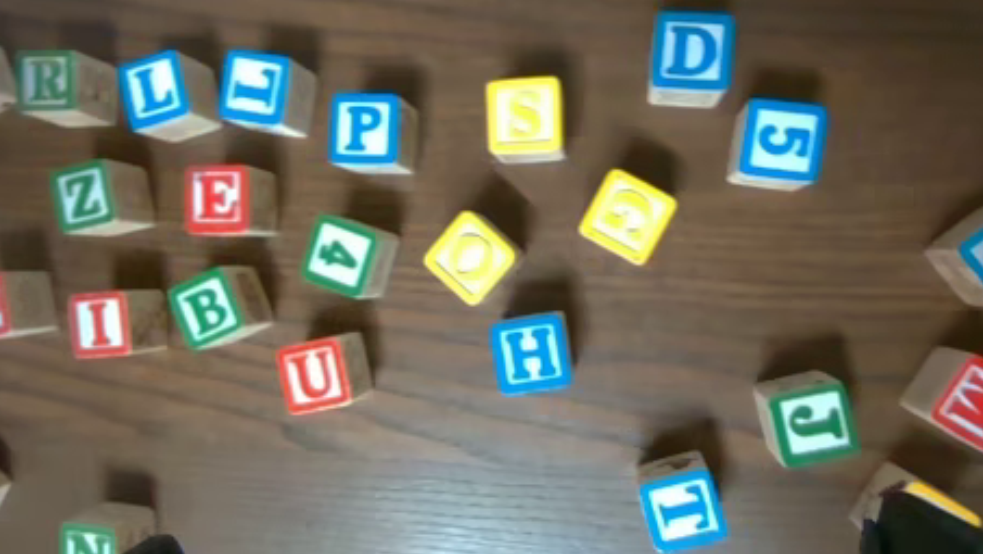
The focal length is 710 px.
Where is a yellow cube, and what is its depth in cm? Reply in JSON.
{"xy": [474, 255], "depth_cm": 29.8}
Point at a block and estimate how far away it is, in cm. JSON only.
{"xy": [632, 209], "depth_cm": 28.6}
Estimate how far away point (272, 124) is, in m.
0.31
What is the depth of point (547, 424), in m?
0.33
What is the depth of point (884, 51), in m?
0.29
